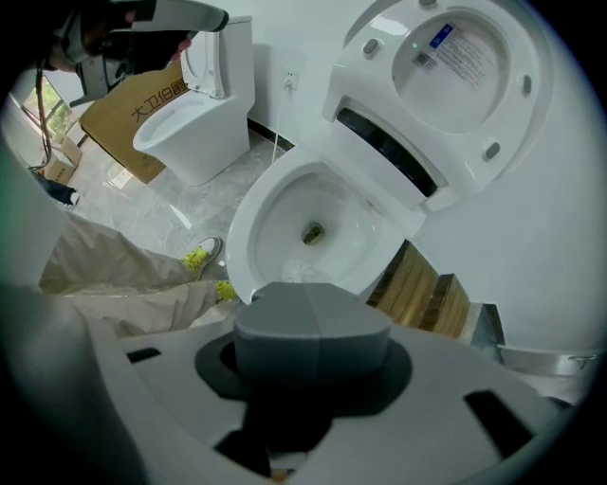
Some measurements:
(1) distance the point at (372, 277) and the point at (198, 246)
Answer in inches.
Solution: Roughly 29.2 in.
(2) From where this photo was taken, how far away is the point at (347, 258) in inches?
Solution: Roughly 18.7 in.
(3) Is the point at (285, 212) out past 10 in from the camera? True or false?
Solution: True.
(4) How far is the point at (290, 184) away from the point at (388, 198) in inches?
Solution: Roughly 11.0 in.
(5) Checking: how far is the point at (414, 212) from my camera right now in inches?
Solution: Roughly 13.2 in.
(6) hey which is further back, the point at (388, 198) or the point at (198, 246)
Solution: The point at (198, 246).
